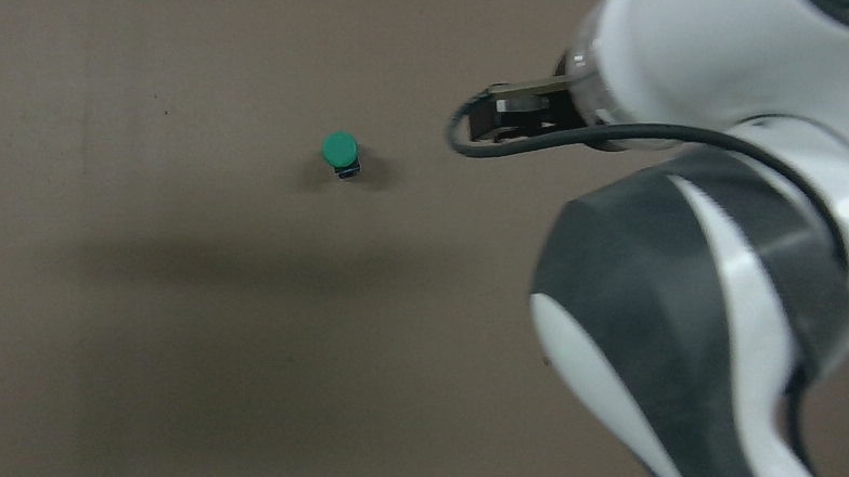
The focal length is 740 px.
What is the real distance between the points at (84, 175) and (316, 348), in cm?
33.1
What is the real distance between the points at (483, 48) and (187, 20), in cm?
35.0
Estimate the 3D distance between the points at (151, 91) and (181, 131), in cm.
5.9
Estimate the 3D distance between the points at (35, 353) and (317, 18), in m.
0.496
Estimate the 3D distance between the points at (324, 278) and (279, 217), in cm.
8.7
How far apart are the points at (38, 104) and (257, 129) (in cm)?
25.1
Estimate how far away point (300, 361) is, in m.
0.836
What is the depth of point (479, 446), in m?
0.831
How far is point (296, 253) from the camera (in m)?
0.847
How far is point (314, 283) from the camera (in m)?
0.844
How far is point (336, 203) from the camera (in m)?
0.850
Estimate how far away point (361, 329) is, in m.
0.841
